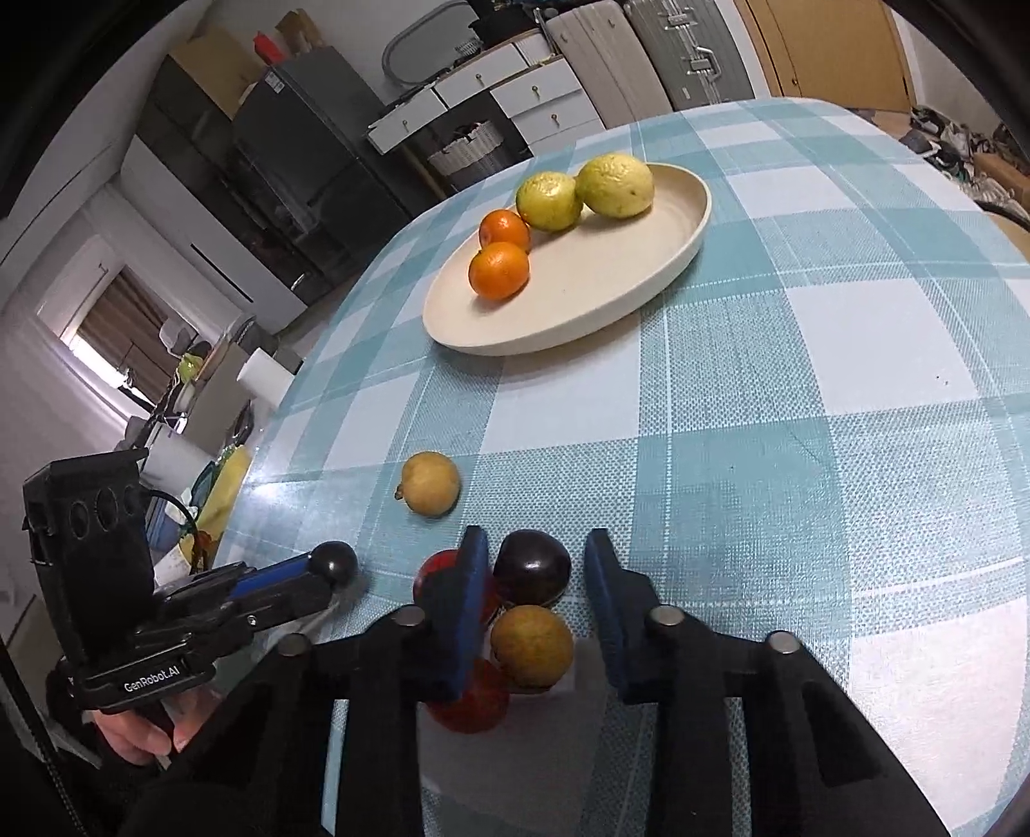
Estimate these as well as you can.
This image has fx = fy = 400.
At a 10 millimeters opening, is the brownish-yellow fruit at pixel (429, 483) too wide for the gripper fingers?
A) Yes B) No
A
Direction in the image for moving the brown fruit at pixel (530, 648) to the brownish-yellow fruit at pixel (429, 483)? Select up or down.
A) down B) up
B
Is the brown fruit at pixel (530, 648) at a larger or smaller distance from the camera than the brownish-yellow fruit at pixel (429, 483)? Select farther or closer.
A) farther B) closer
B
the move from the brownish-yellow fruit at pixel (429, 483) to the larger dark plum at pixel (533, 567) in camera left/right, up/down, forward/back?
A) 46 millimeters right, 23 millimeters down, 46 millimeters back B) 46 millimeters left, 23 millimeters down, 46 millimeters back C) 46 millimeters left, 23 millimeters up, 46 millimeters back D) 46 millimeters right, 23 millimeters up, 46 millimeters back
A
